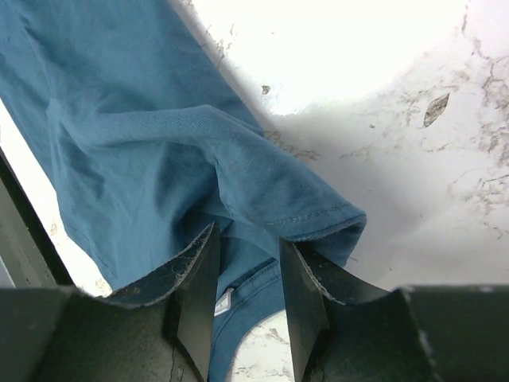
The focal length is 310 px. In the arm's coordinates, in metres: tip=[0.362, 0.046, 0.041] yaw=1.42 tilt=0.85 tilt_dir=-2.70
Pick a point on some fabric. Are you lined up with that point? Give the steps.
Fabric: at (151, 151)
Going straight down, the gripper lands at: (280, 218)
Error right in the image ≈ -0.083 m
Error up in the image ≈ 0.037 m
Image right, in the arm's axes = (cos(yaw), sin(yaw)) = (cos(1.42), sin(1.42)) = (0.150, 0.989)
Image up, in the arm's axes = (-sin(yaw), cos(yaw)) = (-0.989, 0.150)
Move = error right × image right + error up × image up = -0.083 × (0.150, 0.989) + 0.037 × (-0.989, 0.150) = (-0.049, -0.077) m
New position = tip + move = (0.362, 0.046) + (-0.049, -0.077) = (0.313, -0.031) m
Length of the move = √((-0.049)² + (-0.077)²) = 0.091 m
Lined up (within 0.02 m)? 0.091 ≥ 0.02, so no
